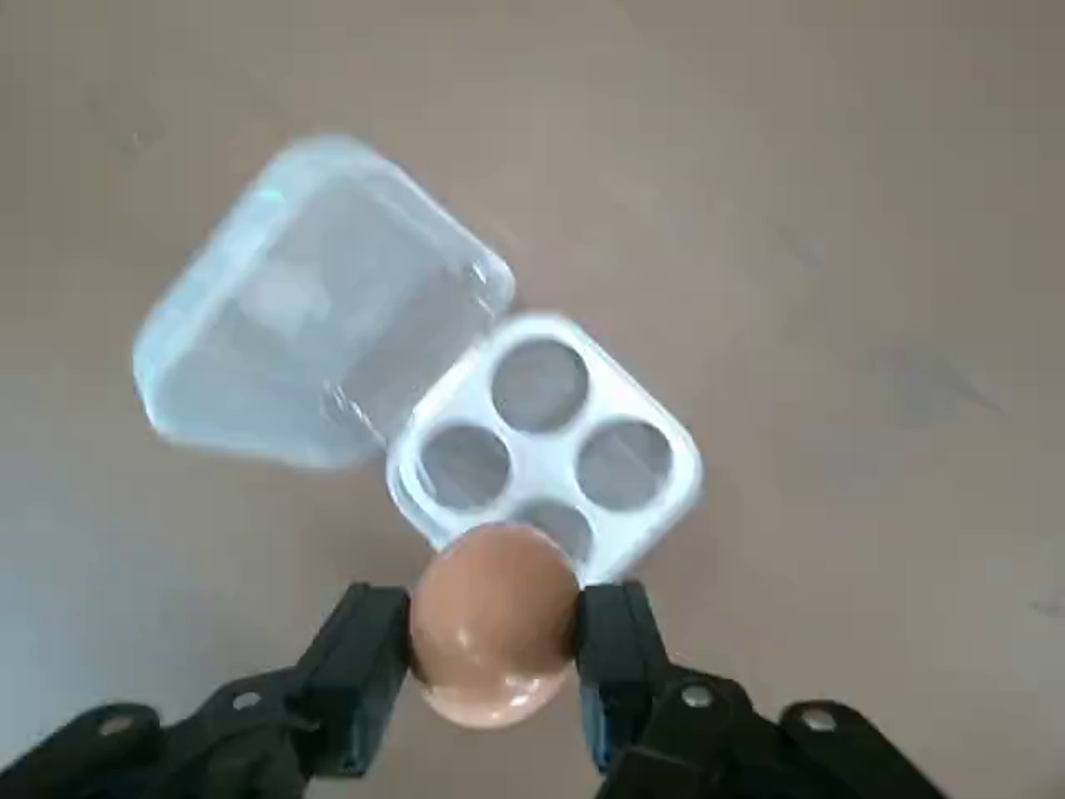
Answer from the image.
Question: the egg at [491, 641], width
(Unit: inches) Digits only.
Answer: 1.3

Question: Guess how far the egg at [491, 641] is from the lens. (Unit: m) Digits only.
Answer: 0.127

